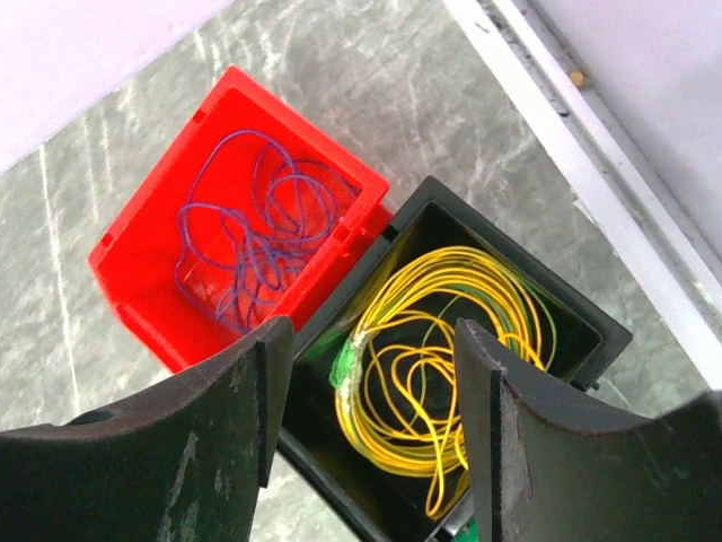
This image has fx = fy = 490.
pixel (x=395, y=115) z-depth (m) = 0.331
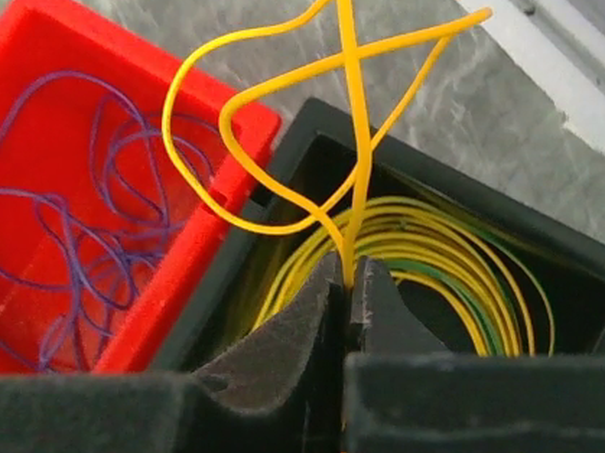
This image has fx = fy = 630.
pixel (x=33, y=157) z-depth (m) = 0.277
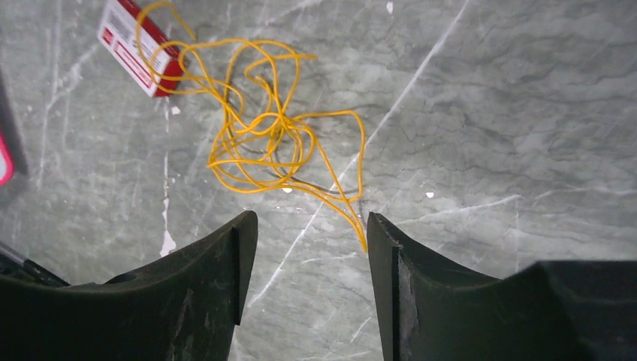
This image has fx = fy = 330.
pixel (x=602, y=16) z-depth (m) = 0.145
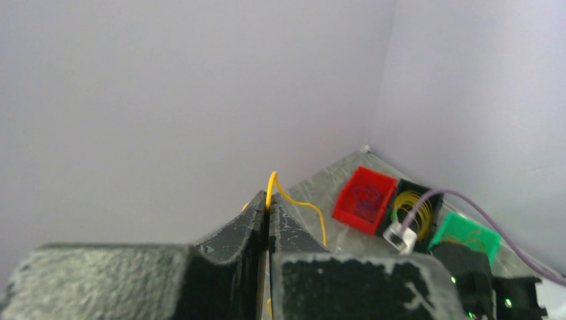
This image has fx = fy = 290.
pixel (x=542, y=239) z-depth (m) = 0.715
